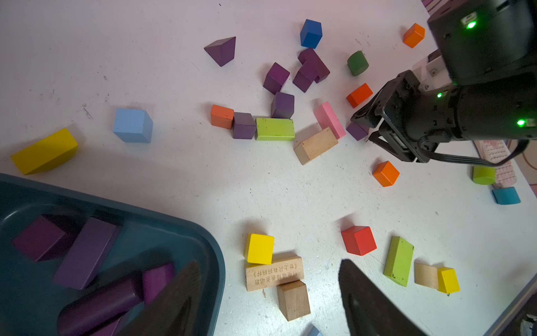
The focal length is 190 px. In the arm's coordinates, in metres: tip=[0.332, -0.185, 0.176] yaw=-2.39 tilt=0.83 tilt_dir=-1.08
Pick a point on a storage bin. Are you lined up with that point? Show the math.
Storage bin: at (215, 279)
Where the gripper would land, going straight down: (235, 248)
Error right in the picture ≈ -0.023 m
Error up in the picture ≈ -0.023 m
Picture right, in the arm's axes = (cos(yaw), sin(yaw)) = (cos(-2.39), sin(-2.39)) = (-0.731, -0.683)
Picture up, in the arm's axes = (-sin(yaw), cos(yaw)) = (0.683, -0.731)
Move = error right · picture right + error up · picture up = -0.023 · (-0.731, -0.683) + (-0.023) · (0.683, -0.731) = (0.001, 0.033) m
New position = tip + move = (0.332, -0.185) + (0.001, 0.033) = (0.333, -0.152) m
Distance to move = √(0.001² + 0.033²) = 0.033 m
Lined up (within 0.02 m)? 0.033 ≥ 0.02, so no
